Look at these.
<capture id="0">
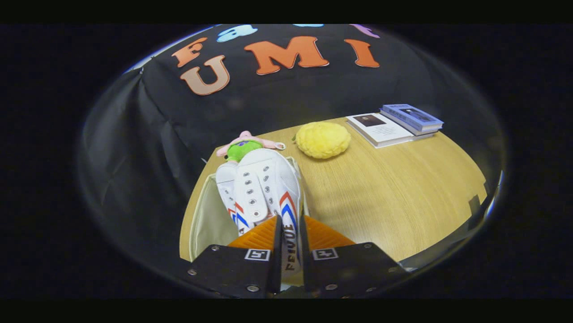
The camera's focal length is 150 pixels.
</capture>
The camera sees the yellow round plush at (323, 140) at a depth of 39.6 cm.
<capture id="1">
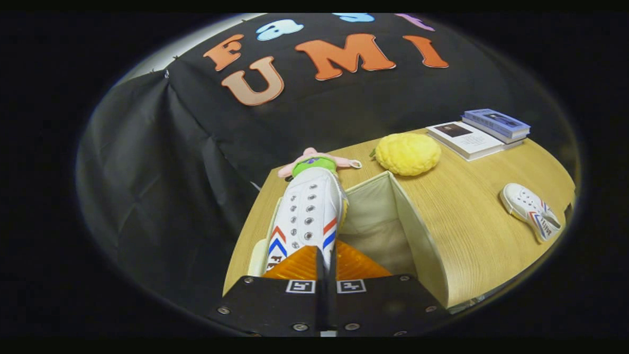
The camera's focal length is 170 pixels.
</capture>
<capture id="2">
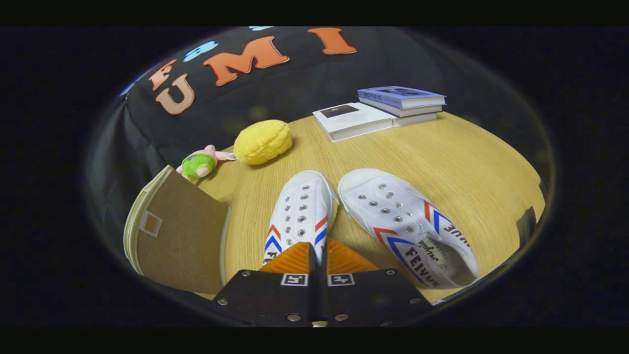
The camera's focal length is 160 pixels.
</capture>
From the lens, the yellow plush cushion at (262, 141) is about 32.7 cm away.
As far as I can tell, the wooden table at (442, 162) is 22.2 cm from the camera.
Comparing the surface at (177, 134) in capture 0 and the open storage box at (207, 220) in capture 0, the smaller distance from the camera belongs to the open storage box at (207, 220) in capture 0.
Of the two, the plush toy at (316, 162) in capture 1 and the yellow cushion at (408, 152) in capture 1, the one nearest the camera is the yellow cushion.
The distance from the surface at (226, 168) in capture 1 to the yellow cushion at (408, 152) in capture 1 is 90.2 cm.
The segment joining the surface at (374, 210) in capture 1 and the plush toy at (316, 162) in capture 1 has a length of 23.9 cm.
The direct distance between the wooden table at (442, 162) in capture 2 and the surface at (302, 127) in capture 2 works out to 43.5 cm.
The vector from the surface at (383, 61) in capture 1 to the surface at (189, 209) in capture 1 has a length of 118.2 cm.
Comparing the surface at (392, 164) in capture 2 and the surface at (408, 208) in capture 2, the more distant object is the surface at (392, 164) in capture 2.
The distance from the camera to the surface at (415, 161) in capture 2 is 24.5 cm.
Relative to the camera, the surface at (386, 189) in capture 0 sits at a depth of 31.3 cm.
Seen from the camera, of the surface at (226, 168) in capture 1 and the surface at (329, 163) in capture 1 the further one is the surface at (226, 168) in capture 1.
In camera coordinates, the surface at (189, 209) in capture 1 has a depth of 68.5 cm.
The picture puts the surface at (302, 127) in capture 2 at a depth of 50.9 cm.
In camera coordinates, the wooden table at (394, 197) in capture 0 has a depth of 28.9 cm.
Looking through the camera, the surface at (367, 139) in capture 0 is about 48.4 cm away.
